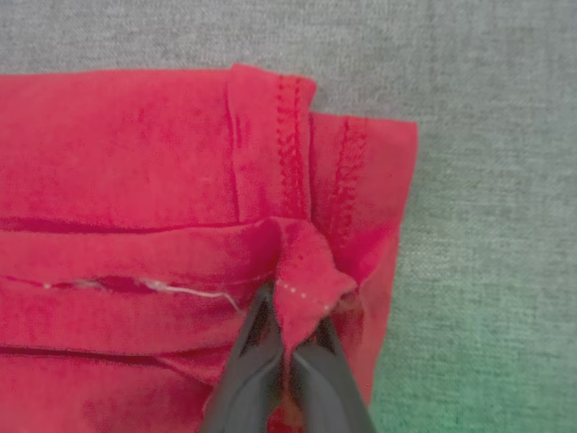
Seen from the camera, the bench near (569, 93) lies at a depth of 4.1 in.
The garment near (2, 151) lies at roughly 4.2 in from the camera.
In this image, the depth of point (280, 31) is roughly 4.5 in.
